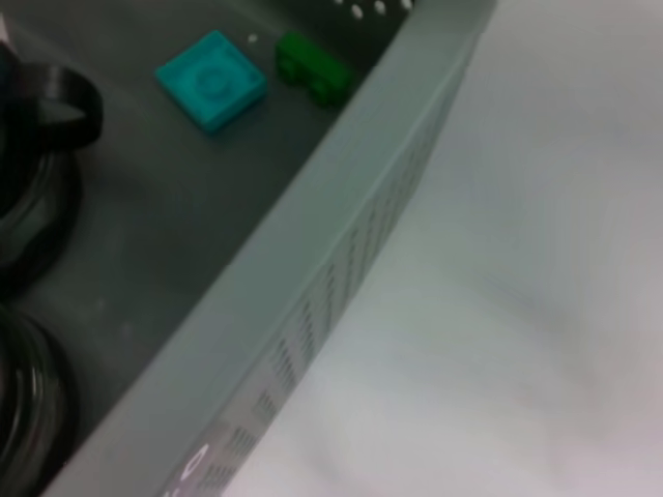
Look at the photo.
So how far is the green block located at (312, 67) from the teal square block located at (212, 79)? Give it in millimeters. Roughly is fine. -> Best guess: 41 millimeters.
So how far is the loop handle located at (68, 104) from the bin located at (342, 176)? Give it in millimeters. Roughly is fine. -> Best guess: 112 millimeters.
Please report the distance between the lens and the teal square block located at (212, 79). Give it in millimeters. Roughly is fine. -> I'd estimate 257 millimeters.
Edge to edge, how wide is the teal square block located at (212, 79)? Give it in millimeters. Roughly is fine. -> Around 34 millimeters, I'd say.
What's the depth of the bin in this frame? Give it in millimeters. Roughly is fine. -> That's 85 millimeters.
